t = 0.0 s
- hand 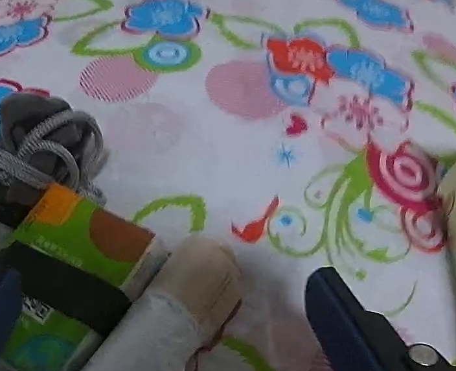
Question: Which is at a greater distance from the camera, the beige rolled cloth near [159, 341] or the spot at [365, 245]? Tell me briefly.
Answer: The farther one is the spot at [365, 245].

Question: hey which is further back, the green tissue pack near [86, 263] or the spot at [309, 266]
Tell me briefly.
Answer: I'd go with the spot at [309, 266].

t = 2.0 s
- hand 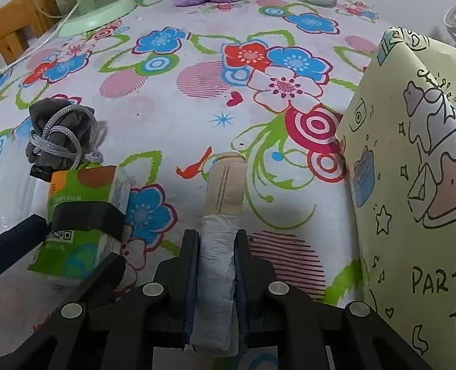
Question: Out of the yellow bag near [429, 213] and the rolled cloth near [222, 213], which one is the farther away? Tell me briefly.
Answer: The rolled cloth is more distant.

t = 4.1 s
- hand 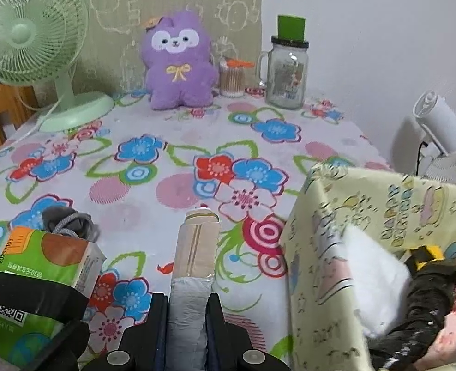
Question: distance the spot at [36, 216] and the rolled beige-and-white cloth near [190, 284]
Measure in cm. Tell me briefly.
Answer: Around 27.9 cm.

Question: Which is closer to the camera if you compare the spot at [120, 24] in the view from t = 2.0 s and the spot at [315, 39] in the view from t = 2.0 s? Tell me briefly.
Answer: The spot at [315, 39] in the view from t = 2.0 s is in front.

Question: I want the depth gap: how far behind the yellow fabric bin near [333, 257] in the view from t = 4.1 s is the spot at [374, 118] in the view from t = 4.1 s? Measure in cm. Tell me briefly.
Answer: I'd say 59.1 cm.

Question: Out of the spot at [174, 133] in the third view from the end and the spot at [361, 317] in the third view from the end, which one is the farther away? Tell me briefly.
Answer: the spot at [174, 133] in the third view from the end

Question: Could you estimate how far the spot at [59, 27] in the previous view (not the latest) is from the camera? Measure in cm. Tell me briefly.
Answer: Its depth is about 35.4 cm.

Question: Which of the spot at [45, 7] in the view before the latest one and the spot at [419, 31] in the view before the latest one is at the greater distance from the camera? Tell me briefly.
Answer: The farther one is the spot at [419, 31] in the view before the latest one.

